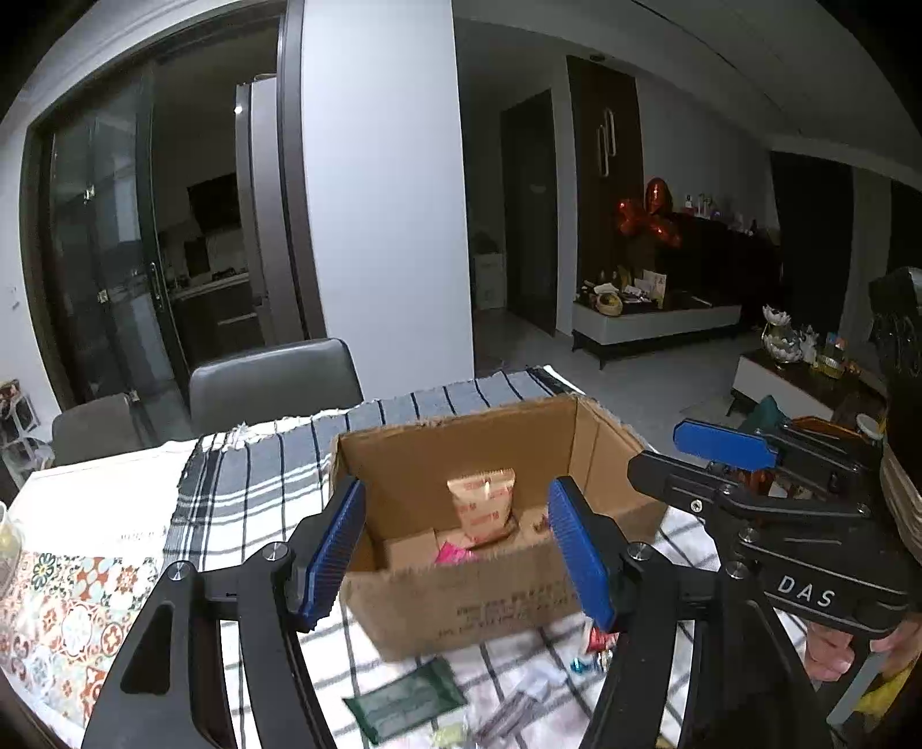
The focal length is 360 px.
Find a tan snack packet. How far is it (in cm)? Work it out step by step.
Location: (483, 507)
Edge pixels: (456, 515), (512, 503)
Size in the image = √((512 − 456)² + (515 − 503)²) = 57 px
Real size ≈ 5.6 cm
Depth = focal length × real size ÷ size in the image = 360 × 5.6 ÷ 57 = 35.4 cm
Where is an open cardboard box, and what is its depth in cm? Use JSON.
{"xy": [479, 605], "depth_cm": 20.4}
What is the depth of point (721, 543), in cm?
8.2
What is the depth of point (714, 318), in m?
2.510
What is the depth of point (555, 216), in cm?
245.4
